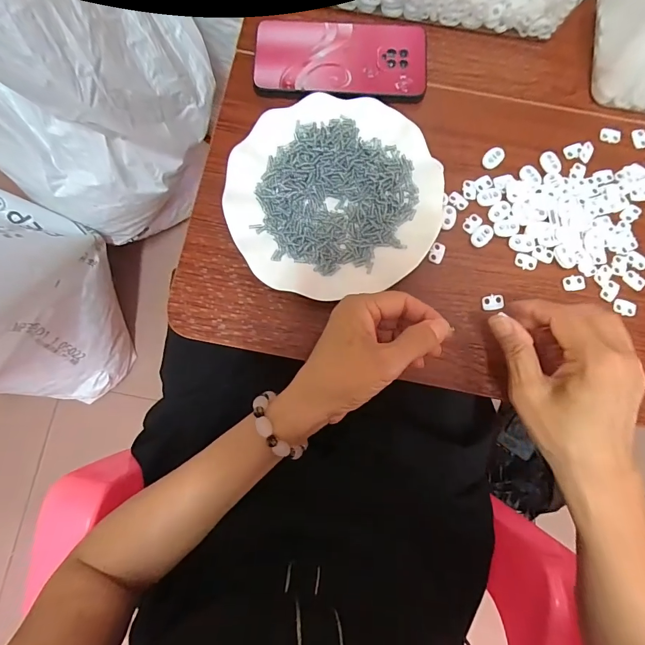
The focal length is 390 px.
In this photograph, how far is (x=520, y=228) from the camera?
1.152ft

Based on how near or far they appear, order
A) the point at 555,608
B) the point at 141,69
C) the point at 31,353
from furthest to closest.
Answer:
the point at 31,353 → the point at 141,69 → the point at 555,608

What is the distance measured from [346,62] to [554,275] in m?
0.280

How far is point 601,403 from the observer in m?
0.246

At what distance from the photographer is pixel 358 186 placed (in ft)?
1.151

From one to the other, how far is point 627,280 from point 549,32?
0.830ft

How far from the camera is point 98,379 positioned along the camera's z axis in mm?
766

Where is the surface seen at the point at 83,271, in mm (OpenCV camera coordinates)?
(-425, -91, 690)

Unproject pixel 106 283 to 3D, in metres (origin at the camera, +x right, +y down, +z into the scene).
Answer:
(-0.409, -0.075, 0.734)

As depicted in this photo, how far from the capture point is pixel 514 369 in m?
0.282

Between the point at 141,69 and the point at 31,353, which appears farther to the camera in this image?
the point at 31,353

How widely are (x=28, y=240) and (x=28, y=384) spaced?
30.0cm

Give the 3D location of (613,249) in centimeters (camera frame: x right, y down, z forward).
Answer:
(26.4, -6.6, 35.2)

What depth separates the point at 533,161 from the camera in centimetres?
36.7

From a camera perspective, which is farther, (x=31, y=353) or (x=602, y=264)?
(x=31, y=353)

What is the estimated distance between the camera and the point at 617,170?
0.366 meters

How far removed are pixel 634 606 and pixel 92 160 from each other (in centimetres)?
80.5

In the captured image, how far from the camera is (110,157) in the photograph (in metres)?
0.603

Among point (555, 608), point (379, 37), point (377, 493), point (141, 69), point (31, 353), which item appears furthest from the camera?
point (31, 353)

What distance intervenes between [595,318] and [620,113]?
24.3 cm

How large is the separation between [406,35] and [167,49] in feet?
1.281

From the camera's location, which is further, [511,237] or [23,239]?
[23,239]

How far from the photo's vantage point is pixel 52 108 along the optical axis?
523 mm
